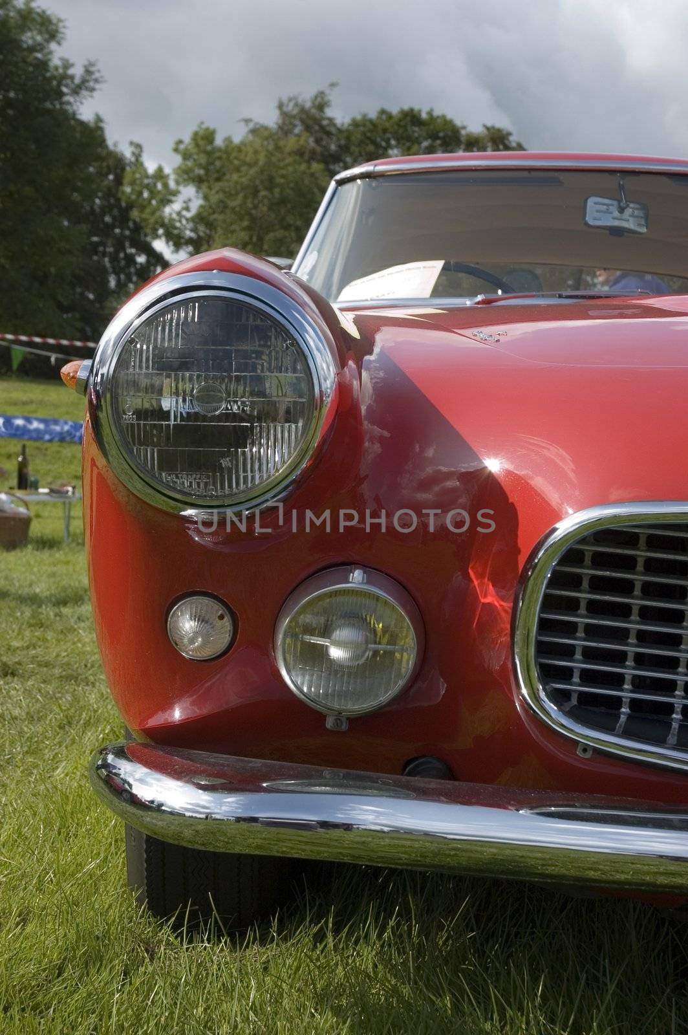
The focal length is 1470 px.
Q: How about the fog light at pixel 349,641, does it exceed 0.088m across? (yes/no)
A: yes
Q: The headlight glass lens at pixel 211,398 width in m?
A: Measured across, the headlight glass lens at pixel 211,398 comes to 0.17m.
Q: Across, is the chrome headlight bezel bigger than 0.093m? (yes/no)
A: yes
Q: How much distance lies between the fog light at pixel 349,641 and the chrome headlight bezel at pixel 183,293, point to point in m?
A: In the real scene, the fog light at pixel 349,641 and the chrome headlight bezel at pixel 183,293 are separated by 0.32m, point to point.
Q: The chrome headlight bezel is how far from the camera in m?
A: The depth of the chrome headlight bezel is 1.22m.
